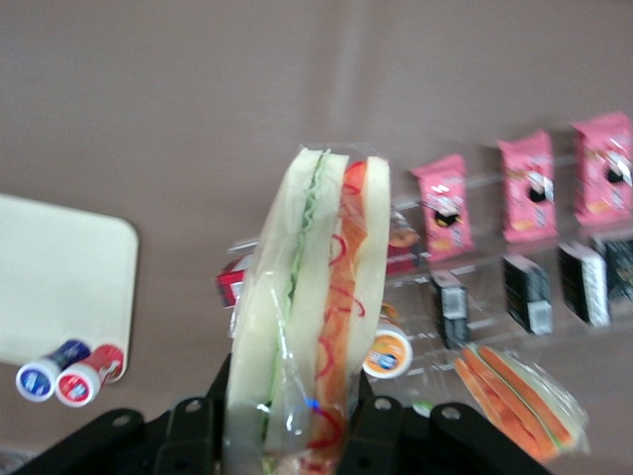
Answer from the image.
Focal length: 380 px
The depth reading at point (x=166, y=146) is 533 millimetres.
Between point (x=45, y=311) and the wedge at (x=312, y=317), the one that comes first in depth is the wedge at (x=312, y=317).
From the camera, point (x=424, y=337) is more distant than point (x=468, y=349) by 134 millimetres.
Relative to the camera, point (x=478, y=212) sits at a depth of 517 millimetres.
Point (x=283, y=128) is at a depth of 517 millimetres.
